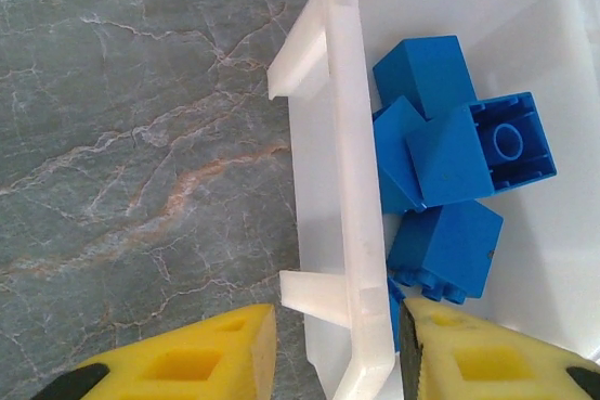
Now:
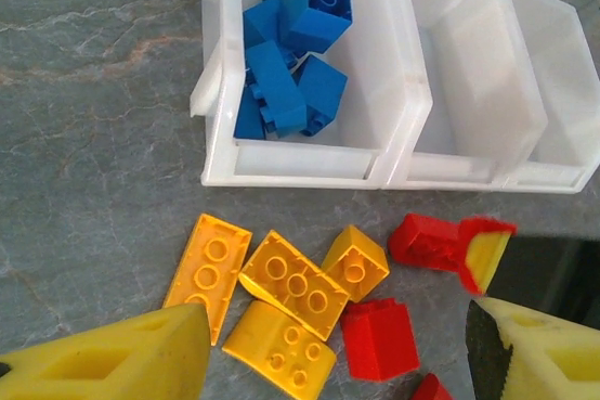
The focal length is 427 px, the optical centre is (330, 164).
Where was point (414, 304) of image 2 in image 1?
out of view
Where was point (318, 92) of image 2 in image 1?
[454, 252]
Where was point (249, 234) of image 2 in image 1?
out of view
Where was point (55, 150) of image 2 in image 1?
hidden
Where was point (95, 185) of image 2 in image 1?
out of view
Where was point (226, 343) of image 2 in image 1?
out of view
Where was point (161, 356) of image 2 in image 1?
on the gripper
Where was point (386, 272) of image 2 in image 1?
out of view
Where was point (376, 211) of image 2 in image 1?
hidden
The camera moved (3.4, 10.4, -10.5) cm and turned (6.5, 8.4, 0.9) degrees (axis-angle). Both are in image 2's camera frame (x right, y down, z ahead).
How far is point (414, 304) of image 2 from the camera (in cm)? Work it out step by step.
Match in image 1: out of view, so can't triangulate
Estimated depth ~ 30.9 cm
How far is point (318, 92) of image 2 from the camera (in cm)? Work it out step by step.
Match in image 1: (454, 252)
Lens distortion: small
Corrected for the turn = (454, 252) rotated by (-6.5, -8.4, -0.9) degrees = (393, 299)
Parallax in y = 299 - 92 = 207 px
Pixels from centre = 299 - 164 = 135 px
Depth = (focal length * move down - pixels from centre * move ahead) / parallax = (427 * 10.4 - 135 * (-10.5)) / 207 = (4440.8 - (-1417.5)) / 207 = 5858.3 / 207 = 28.3 cm
